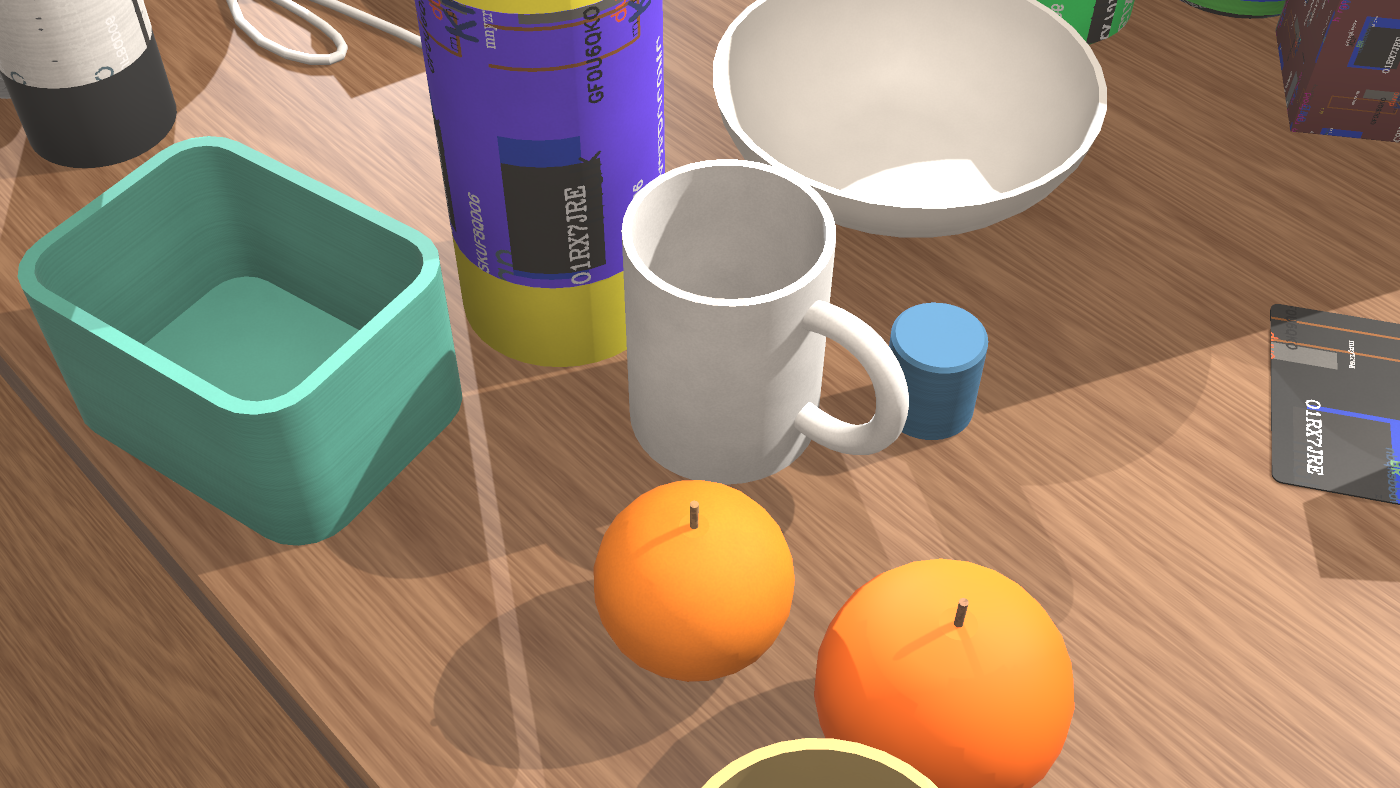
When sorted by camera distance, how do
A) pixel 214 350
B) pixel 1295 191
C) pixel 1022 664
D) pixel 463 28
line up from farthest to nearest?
pixel 1295 191 → pixel 214 350 → pixel 463 28 → pixel 1022 664

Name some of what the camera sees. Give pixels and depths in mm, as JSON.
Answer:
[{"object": "bin", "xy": [252, 327], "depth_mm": 555}, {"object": "cylinder", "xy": [939, 367], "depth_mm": 498}]

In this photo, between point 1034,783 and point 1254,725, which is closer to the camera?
point 1034,783

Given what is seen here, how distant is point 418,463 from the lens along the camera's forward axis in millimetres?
518

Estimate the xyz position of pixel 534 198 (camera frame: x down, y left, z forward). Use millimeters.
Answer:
(-62, 53, 487)

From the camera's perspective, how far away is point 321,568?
1.608ft

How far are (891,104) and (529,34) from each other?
23.9 cm

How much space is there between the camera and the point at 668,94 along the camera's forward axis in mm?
650

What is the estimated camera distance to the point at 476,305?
54.2cm

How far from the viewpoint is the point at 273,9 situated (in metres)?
0.688

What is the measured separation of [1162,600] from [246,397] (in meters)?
0.315

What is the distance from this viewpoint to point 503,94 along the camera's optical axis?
0.457m

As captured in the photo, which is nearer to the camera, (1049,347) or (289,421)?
(289,421)

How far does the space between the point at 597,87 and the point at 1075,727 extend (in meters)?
0.239

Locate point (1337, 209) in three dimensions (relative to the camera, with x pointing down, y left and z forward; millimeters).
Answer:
(-73, -252, 605)

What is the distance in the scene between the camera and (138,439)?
0.506 m

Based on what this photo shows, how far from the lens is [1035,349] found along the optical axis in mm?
554

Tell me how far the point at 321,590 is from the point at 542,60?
18.0cm
